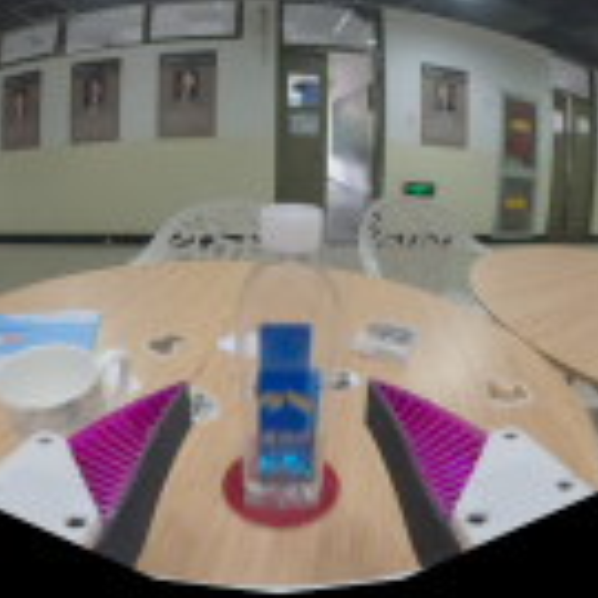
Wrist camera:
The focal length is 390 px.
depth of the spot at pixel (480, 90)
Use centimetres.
around 406 centimetres
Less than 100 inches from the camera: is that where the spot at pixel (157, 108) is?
no
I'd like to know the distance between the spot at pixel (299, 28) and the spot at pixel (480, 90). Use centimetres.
around 245 centimetres
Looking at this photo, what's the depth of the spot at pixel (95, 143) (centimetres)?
around 366 centimetres
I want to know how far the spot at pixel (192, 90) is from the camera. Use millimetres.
around 3608 millimetres
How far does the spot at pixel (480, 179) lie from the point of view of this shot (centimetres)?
around 452 centimetres
